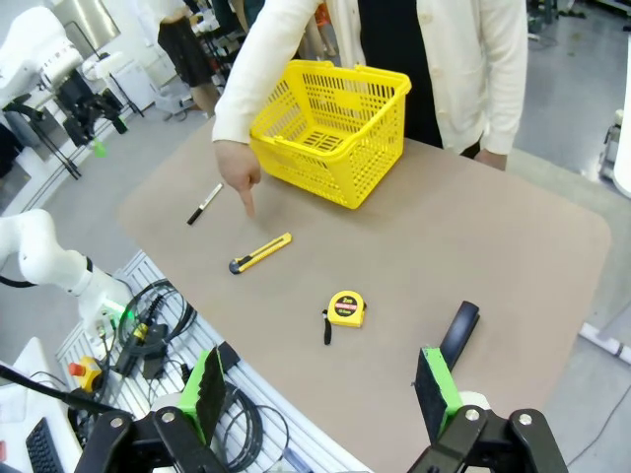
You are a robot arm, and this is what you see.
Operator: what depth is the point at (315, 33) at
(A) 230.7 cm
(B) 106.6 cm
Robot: (A) 230.7 cm
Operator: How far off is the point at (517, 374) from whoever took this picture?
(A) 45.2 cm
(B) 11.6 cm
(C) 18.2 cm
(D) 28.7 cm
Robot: (A) 45.2 cm
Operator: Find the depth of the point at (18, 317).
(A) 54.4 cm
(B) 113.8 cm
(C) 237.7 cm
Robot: (C) 237.7 cm
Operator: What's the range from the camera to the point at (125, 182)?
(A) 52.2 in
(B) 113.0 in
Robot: (B) 113.0 in
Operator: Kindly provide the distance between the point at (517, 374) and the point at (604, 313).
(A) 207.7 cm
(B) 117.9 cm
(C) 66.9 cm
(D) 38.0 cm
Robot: (B) 117.9 cm
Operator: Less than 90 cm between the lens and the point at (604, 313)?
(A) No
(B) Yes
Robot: (A) No
